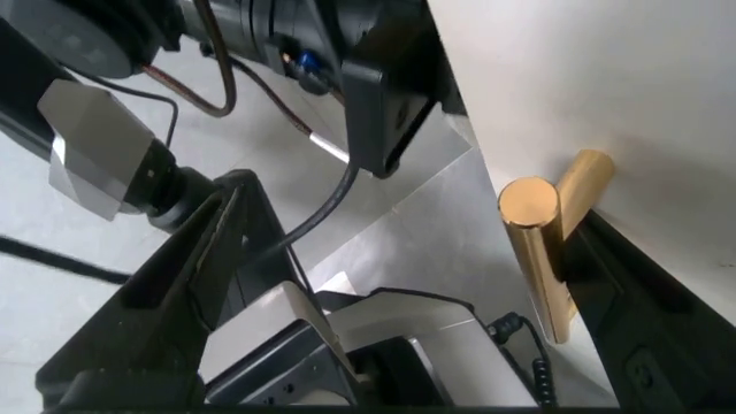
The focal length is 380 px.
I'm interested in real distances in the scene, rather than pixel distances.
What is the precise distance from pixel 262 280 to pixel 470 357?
0.32 m

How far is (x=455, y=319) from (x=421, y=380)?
0.10 m

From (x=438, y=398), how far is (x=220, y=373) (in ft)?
1.01

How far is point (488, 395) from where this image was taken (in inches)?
20.43

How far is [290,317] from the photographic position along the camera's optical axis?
0.41 m

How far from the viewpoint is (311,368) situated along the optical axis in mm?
396

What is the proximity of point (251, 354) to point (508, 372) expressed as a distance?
352mm

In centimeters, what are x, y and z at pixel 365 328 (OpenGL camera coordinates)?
(-0.3, -20.2, -61.6)

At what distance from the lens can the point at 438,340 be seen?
22.60 inches

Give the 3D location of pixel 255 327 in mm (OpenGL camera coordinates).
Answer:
(-124, -136, -418)

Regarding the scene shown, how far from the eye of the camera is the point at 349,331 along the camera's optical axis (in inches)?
24.36

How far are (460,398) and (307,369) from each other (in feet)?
0.84

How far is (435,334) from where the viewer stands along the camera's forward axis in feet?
1.90

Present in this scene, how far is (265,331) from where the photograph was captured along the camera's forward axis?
0.41 meters

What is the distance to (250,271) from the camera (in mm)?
457

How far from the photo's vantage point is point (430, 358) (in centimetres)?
56.5

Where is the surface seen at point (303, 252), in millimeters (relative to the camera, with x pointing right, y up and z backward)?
(-164, -121, -970)
